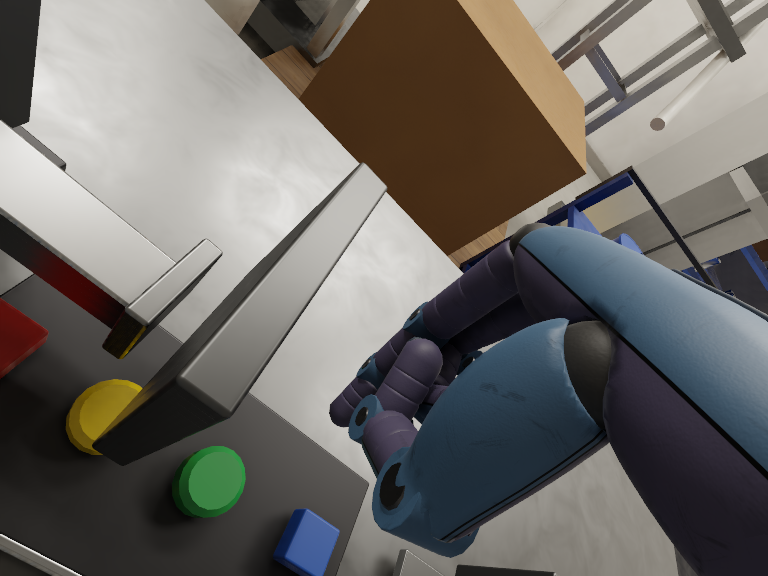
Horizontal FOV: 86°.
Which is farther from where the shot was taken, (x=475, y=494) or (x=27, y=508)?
(x=27, y=508)

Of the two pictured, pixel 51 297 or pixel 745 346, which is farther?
pixel 51 297

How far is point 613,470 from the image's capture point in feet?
2.24

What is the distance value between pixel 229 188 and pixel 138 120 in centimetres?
9.3

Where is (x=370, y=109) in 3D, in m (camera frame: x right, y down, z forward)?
(-0.051, -0.669, 1.530)

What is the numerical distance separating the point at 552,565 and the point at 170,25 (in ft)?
2.46

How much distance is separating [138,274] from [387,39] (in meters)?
1.43

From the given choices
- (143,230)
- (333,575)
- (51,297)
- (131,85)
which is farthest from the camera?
(131,85)

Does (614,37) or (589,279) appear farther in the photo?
(614,37)

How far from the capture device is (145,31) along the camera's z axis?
1.343ft

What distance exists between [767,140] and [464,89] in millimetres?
1963

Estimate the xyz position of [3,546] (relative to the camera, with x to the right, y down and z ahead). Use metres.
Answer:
(-0.183, 0.124, 0.196)

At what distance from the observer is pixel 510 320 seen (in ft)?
0.50

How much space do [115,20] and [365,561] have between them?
1.786 feet

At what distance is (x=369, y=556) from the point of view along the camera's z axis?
13.59 inches

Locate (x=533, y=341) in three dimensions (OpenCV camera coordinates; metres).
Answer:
(0.031, 0.011, 0.085)

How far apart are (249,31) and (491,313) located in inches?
88.03

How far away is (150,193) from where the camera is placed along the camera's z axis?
34.6cm

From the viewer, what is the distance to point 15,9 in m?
0.18

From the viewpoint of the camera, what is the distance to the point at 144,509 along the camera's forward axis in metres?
0.24

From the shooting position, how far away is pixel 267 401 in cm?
34.1

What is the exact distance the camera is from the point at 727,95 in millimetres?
4501

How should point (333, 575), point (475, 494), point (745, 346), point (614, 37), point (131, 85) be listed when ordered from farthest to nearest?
point (614, 37)
point (131, 85)
point (333, 575)
point (475, 494)
point (745, 346)
